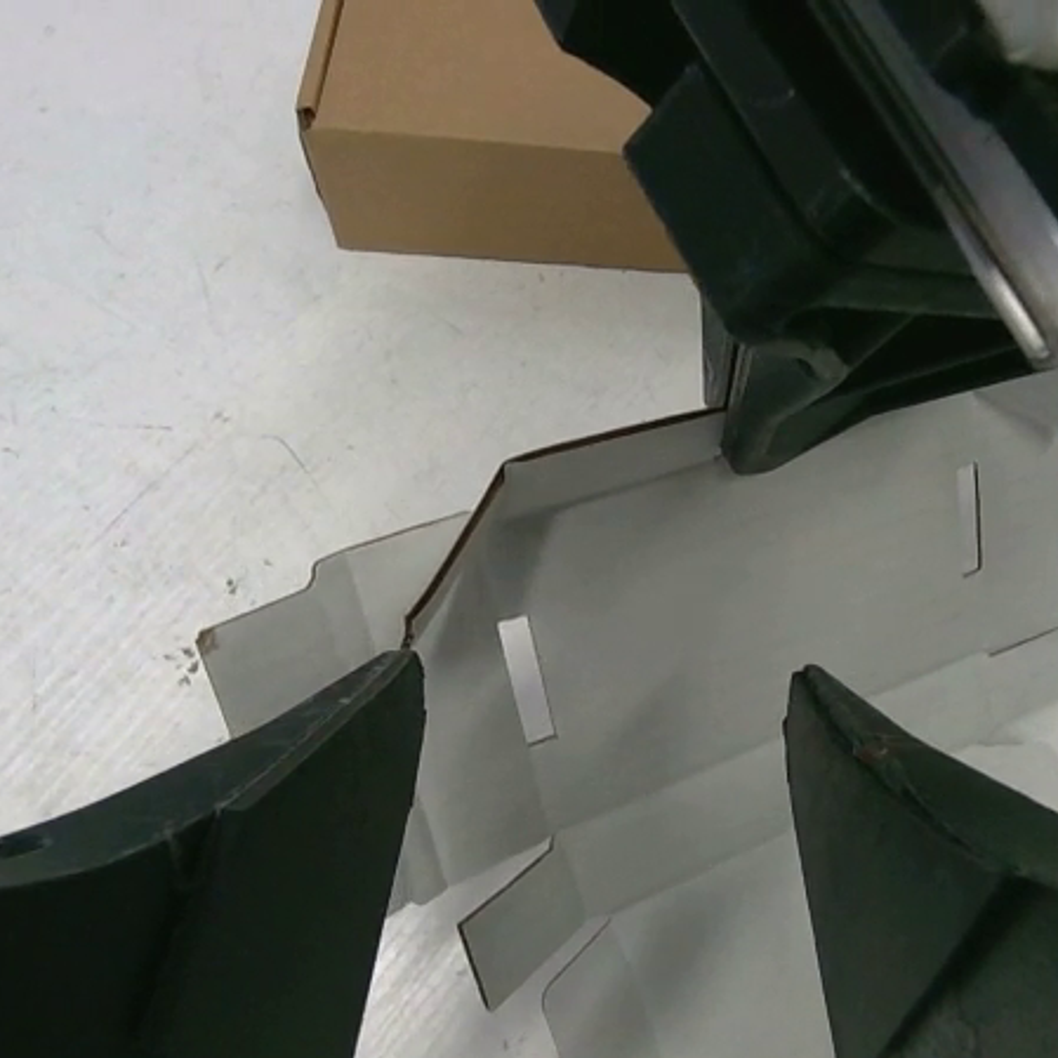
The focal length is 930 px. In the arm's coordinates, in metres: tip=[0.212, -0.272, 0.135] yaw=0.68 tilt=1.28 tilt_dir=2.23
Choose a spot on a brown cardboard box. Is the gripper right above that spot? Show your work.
Brown cardboard box: pixel (455, 135)
Going straight down, the gripper lands at: (590, 760)
Error right in the picture: about -0.046 m
Error up in the picture: about 0.184 m
Picture right, in the arm's axes = (cos(yaw), sin(yaw)) = (cos(0.68), sin(0.68)) = (0.778, 0.629)
Picture up, in the arm's axes = (-sin(yaw), cos(yaw)) = (-0.629, 0.778)
Move = error right * picture right + error up * picture up = -0.046 * (0.778, 0.629) + 0.184 * (-0.629, 0.778) = (-0.152, 0.114) m
New position = tip + move = (0.212, -0.272) + (-0.152, 0.114) = (0.060, -0.158) m
Distance to move = sqrt((-0.152)^2 + 0.114^2) = 0.190 m
Lined up (within 0.02 m)? 0.190 >= 0.02, so no
